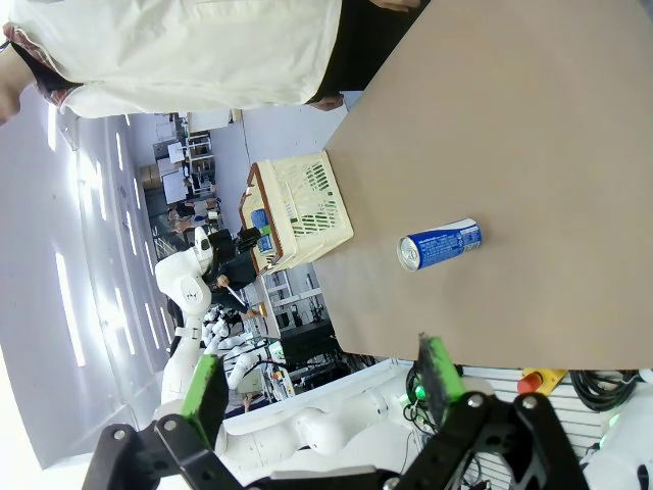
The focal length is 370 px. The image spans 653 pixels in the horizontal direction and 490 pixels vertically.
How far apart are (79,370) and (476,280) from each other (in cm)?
341.1

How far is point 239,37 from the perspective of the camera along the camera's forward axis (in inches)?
22.56

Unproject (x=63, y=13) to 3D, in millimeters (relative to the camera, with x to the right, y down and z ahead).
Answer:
(-444, -402, 411)

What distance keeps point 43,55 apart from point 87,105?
167mm

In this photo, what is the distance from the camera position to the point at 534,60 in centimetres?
37.3

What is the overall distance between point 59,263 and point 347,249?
10.391ft

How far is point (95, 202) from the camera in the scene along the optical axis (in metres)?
4.205

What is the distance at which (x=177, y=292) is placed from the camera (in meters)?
0.904

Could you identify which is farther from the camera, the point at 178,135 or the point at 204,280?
the point at 178,135

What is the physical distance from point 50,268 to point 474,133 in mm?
3438

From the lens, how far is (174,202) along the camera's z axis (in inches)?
209.51

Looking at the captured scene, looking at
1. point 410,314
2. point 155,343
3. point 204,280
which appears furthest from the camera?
point 155,343

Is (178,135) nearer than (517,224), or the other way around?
(517,224)

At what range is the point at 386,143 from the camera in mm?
727

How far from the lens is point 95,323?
3.467 m

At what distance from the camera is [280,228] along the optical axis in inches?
34.97

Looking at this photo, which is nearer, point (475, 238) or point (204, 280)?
point (475, 238)

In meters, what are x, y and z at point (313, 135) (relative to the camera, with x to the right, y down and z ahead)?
(-0.111, -0.961, 2.946)

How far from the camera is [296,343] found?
123.03 inches

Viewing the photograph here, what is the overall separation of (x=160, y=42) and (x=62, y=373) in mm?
2951

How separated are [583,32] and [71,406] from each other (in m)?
3.466

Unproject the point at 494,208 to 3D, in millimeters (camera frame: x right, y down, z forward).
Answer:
(252, -65, 517)

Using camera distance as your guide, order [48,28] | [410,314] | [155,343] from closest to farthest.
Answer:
[48,28] < [410,314] < [155,343]
